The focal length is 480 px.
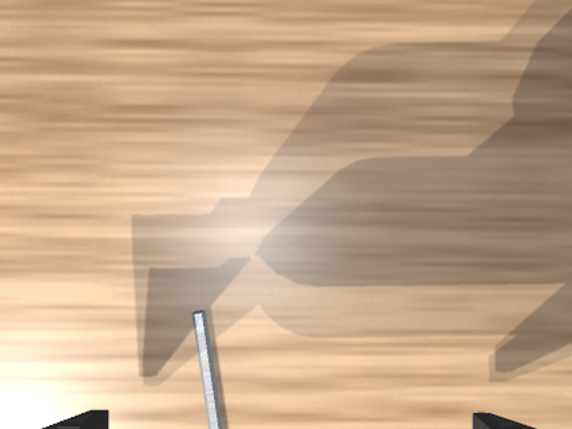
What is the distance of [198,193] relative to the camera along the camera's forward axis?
15.7cm

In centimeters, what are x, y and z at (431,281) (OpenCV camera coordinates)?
(4.8, 2.2, 16.4)

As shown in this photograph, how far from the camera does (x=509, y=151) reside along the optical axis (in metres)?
0.17

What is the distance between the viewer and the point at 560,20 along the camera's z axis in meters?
0.17

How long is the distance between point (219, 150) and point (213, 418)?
0.09 m

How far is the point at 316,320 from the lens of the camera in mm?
161

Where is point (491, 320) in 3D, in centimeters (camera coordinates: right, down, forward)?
(6.8, 3.5, 16.6)

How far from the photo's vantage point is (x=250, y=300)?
0.521ft

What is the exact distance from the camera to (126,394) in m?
0.16

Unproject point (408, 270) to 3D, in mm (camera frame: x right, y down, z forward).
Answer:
(40, 19, 163)

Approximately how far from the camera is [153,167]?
155 mm

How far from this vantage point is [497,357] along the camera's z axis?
16.6 cm

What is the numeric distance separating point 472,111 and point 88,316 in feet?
0.47

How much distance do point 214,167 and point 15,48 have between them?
75mm

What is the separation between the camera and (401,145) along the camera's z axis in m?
0.16
